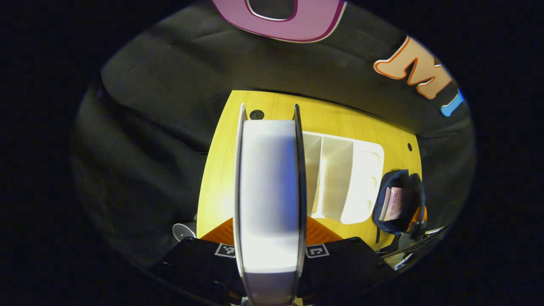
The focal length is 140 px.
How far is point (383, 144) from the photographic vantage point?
47.2 centimetres

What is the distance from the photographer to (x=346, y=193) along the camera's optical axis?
279mm

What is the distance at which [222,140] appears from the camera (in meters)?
0.448

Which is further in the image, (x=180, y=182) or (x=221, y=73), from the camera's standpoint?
(x=180, y=182)

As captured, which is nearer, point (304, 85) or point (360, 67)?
point (360, 67)

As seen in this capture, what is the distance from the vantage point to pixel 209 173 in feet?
1.347

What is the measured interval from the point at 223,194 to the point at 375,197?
44.2 cm

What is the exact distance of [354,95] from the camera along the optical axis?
0.374 meters

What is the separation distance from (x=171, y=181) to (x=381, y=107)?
3.447 feet

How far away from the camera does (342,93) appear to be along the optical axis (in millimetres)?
385

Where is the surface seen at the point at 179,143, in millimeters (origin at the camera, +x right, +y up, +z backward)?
(-429, 61, -524)

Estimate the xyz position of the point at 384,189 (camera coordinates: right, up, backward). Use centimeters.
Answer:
(45.8, -15.7, -39.9)

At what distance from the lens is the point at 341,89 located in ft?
1.174

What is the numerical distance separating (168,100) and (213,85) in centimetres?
17.5

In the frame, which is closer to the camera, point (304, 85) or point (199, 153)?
point (304, 85)

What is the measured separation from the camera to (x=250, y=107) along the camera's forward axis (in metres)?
0.492

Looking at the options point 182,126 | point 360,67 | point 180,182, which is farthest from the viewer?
point 180,182

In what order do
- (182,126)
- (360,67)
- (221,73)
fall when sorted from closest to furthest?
(360,67), (221,73), (182,126)

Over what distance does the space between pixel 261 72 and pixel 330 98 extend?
0.278m

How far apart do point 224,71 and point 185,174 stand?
617mm

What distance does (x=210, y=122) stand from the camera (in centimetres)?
57.2

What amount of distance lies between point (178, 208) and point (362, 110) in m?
1.235

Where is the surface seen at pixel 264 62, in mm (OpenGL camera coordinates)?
(-22, 296, -299)
